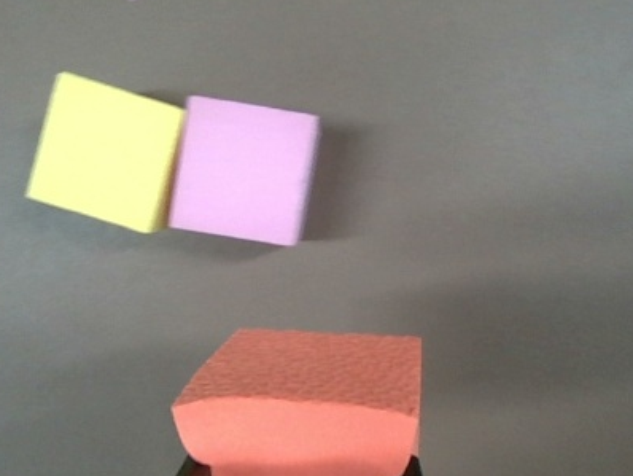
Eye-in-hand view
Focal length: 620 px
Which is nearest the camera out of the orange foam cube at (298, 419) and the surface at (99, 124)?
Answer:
The orange foam cube at (298, 419) is nearer.
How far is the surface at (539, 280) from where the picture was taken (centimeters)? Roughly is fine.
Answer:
Maybe 35 centimeters.
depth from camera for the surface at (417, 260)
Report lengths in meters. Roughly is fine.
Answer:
0.35 meters.
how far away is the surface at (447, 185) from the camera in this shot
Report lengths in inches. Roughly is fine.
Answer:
Close to 14 inches.
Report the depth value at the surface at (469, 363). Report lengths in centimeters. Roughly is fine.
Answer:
It's about 35 centimeters away.
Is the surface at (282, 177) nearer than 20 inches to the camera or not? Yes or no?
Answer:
yes
